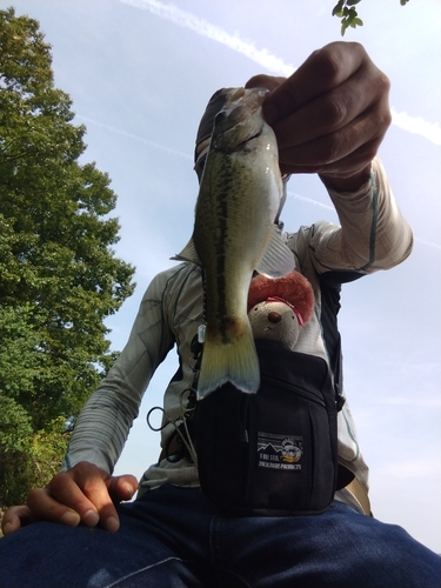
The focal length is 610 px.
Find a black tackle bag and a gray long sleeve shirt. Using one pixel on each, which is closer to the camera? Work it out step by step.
Black tackle bag: at (273, 439), depth ~ 69.0 cm
Gray long sleeve shirt: at (182, 320), depth ~ 93.2 cm
Depths: 69.0 < 93.2
Closer: black tackle bag
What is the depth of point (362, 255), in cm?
80.8
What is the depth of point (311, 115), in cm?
60.8
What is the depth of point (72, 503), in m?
0.707
